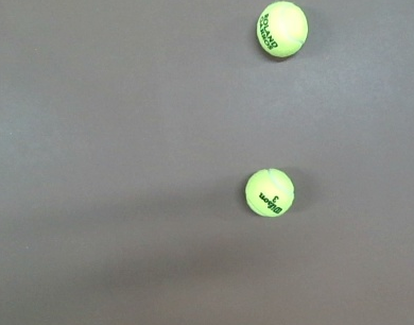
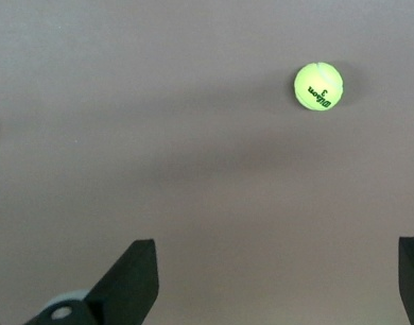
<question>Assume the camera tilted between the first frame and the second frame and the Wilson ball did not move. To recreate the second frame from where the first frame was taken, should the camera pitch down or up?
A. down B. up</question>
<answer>A. down</answer>
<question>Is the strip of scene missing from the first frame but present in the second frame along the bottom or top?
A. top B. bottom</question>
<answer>B. bottom</answer>
